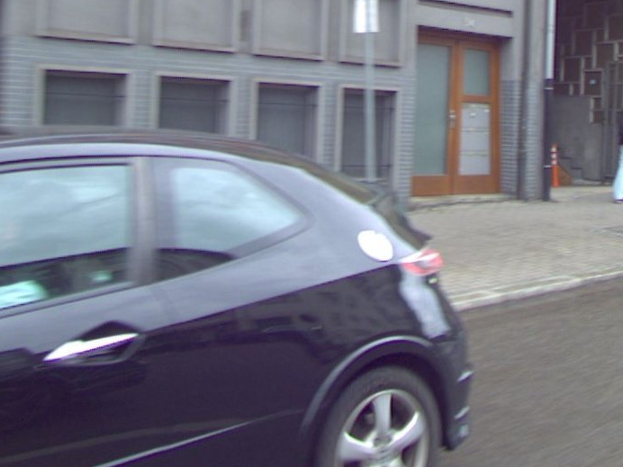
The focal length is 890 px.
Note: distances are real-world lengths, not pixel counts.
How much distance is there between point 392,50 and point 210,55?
2748 millimetres

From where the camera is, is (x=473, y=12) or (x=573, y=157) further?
(x=573, y=157)

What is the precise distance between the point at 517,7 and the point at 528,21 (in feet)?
0.87

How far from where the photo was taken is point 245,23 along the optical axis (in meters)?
10.0

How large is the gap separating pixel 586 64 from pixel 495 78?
4867mm

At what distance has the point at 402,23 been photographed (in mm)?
11330

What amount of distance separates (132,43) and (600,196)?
7788 millimetres

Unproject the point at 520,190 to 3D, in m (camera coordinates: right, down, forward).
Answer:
(3.08, -0.62, 13.09)

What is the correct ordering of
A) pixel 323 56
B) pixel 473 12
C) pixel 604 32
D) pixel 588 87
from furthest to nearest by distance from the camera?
1. pixel 588 87
2. pixel 604 32
3. pixel 473 12
4. pixel 323 56

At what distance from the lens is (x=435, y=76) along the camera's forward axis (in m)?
12.3

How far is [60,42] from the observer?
8.85 metres

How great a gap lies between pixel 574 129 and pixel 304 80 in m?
8.41

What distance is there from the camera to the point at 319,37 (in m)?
10.6

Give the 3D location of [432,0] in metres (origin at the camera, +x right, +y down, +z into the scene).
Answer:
(1.63, -2.99, 11.66)

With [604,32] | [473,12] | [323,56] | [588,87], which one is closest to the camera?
[323,56]

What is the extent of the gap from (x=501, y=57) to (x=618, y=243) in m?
4.02

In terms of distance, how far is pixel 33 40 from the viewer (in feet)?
28.3

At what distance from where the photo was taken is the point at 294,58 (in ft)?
34.3

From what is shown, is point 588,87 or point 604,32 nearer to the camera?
point 604,32

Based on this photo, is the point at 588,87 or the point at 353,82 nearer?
the point at 353,82

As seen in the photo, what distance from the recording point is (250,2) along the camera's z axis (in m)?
10.00

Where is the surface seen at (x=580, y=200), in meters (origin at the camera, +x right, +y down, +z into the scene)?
(3.95, -0.47, 13.07)

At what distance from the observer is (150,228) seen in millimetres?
4139
